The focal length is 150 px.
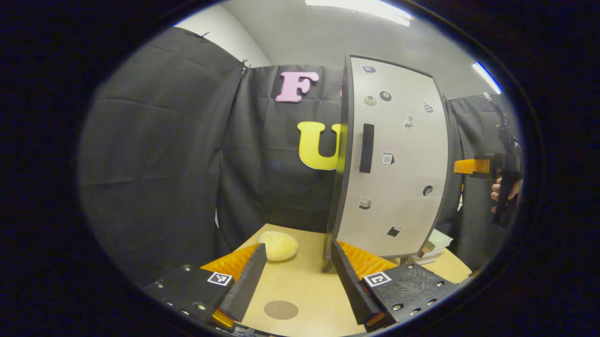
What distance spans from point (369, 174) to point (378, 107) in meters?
0.235

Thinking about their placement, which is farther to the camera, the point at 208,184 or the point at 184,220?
the point at 208,184

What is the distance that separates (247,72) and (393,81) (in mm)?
1146

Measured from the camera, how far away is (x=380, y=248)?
0.410 metres

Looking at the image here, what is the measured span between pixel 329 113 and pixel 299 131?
0.236 m

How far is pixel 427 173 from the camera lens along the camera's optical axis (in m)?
0.354

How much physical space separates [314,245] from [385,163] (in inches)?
24.59

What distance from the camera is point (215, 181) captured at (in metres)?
0.883

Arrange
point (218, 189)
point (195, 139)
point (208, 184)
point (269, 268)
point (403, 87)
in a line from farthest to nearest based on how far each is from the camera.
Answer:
point (218, 189) → point (208, 184) → point (195, 139) → point (269, 268) → point (403, 87)

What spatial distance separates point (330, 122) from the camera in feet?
2.855

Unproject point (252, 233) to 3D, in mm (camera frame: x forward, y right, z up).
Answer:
(926, -327, -503)

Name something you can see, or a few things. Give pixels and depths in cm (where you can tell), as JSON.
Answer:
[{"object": "round brown coaster", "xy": [281, 310]}, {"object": "cabinet door", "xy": [398, 159], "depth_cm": 37.0}, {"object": "table", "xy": [309, 285]}, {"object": "black handle", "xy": [366, 148], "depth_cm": 37.9}]

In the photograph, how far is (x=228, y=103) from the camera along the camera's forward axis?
903 millimetres

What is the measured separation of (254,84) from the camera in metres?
0.944

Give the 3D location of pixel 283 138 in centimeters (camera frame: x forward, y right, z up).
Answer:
(90.6, -9.5, 22.8)

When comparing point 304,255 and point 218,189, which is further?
point 218,189

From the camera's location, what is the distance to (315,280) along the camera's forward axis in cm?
44.2

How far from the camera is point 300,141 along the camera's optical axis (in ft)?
2.917
